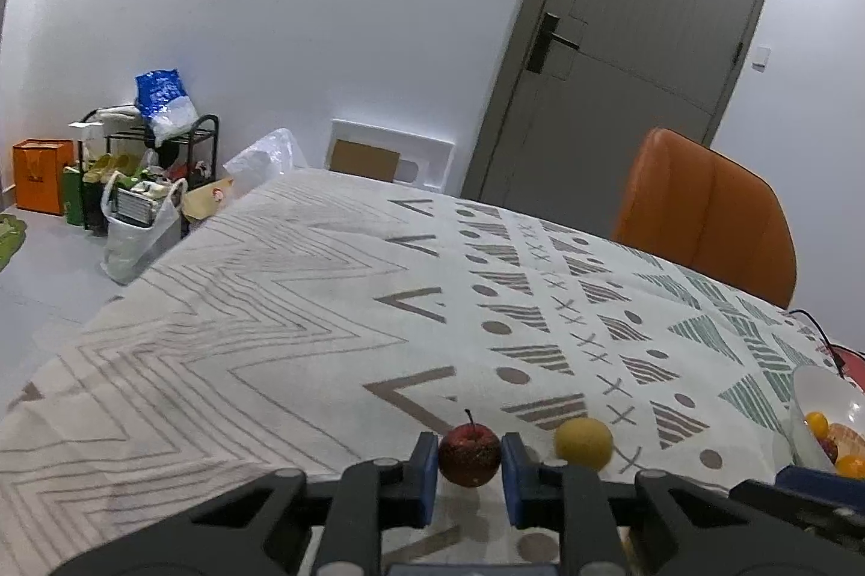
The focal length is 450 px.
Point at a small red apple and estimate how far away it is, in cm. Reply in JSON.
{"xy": [469, 454], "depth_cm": 14.0}
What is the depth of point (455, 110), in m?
1.45
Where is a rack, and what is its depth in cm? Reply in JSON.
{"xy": [203, 134], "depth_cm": 132.1}
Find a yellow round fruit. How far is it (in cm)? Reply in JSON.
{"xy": [583, 442], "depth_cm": 19.3}
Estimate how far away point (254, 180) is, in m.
1.31
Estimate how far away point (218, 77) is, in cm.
127.7
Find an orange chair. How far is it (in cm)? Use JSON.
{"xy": [708, 219], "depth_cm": 75.5}
